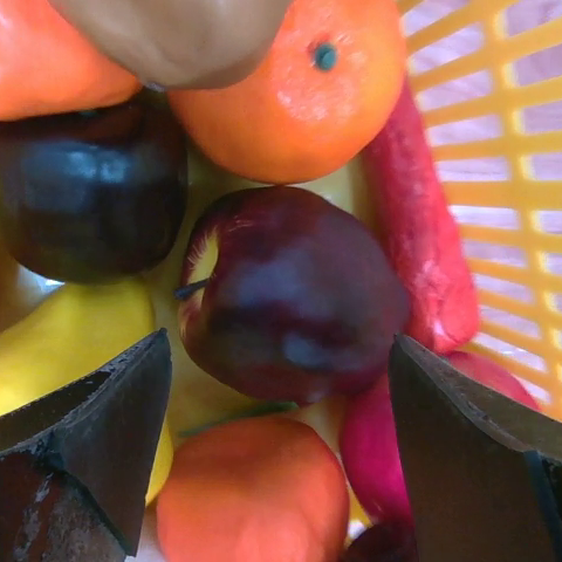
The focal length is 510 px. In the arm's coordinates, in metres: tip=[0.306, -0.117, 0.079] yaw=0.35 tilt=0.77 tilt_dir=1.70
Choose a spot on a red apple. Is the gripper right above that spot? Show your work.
Red apple: pixel (294, 310)
Spot straight below the gripper: (279, 344)
Error right in the picture ≈ 0.005 m
Error up in the picture ≈ 0.010 m
Picture right, in the arm's axes = (cos(yaw), sin(yaw)) = (cos(0.35), sin(0.35)) = (0.939, 0.343)
Picture up, in the arm's axes = (-sin(yaw), cos(yaw)) = (-0.343, 0.939)
Move = error right · picture right + error up · picture up = 0.005 · (0.939, 0.343) + 0.010 · (-0.343, 0.939) = (0.001, 0.011) m
Goal = tip + move = (0.306, -0.117) + (0.001, 0.011) = (0.307, -0.106) m
Distance to move = √(0.001² + 0.011²) = 0.011 m
Lined up (within 0.02 m)? 0.011 < 0.02, so yes
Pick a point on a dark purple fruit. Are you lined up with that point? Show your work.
Dark purple fruit: pixel (87, 186)
Spot straight below the gripper: (279, 344)
Error right in the picture ≈ -0.053 m
Error up in the picture ≈ 0.045 m
Picture right, in the arm's axes = (cos(yaw), sin(yaw)) = (cos(0.35), sin(0.35)) = (0.939, 0.343)
Picture up, in the arm's axes = (-sin(yaw), cos(yaw)) = (-0.343, 0.939)
Move = error right · picture right + error up · picture up = -0.053 · (0.939, 0.343) + 0.045 · (-0.343, 0.939) = (-0.065, 0.024) m
Goal = tip + move = (0.306, -0.117) + (-0.065, 0.024) = (0.241, -0.093) m
Distance to move = √((-0.065)² + 0.024²) = 0.069 m
Lined up (within 0.02 m)? 0.069 ≥ 0.02, so no
